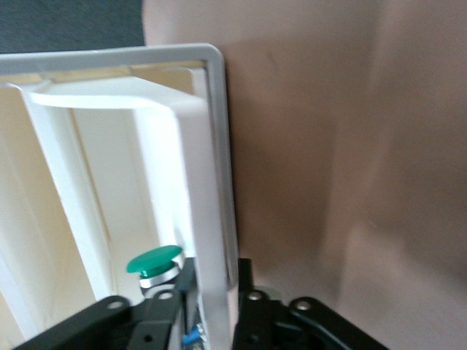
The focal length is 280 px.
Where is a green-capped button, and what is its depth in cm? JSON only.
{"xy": [153, 262], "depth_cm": 19.2}
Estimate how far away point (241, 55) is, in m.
0.234
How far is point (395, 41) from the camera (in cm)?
11.2
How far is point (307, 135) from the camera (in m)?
0.176
